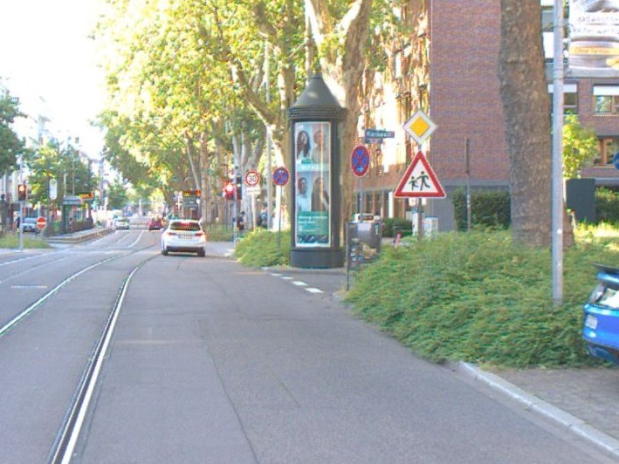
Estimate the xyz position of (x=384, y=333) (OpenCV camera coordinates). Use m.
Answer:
(0.99, 1.30, 18.96)

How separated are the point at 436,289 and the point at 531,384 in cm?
413

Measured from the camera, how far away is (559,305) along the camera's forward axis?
49.3 ft

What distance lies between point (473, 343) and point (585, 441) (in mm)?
4836

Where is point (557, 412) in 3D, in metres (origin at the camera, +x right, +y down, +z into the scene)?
(2.05, 1.43, 11.87)

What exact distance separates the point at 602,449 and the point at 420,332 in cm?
655

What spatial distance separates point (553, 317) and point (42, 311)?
1013 cm

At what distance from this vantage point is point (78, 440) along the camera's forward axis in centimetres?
941

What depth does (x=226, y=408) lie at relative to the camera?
37.0ft

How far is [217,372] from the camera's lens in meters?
13.9

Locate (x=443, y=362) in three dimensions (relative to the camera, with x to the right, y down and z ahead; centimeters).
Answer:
(149, 139, 1593)

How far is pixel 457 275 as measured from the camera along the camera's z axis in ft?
56.4

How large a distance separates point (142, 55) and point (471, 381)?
151ft

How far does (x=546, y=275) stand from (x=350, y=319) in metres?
4.93

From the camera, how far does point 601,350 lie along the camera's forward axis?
42.0 feet

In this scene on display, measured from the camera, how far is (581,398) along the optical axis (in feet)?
41.0

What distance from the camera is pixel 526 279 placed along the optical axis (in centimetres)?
1668

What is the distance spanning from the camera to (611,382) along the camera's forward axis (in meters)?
13.4
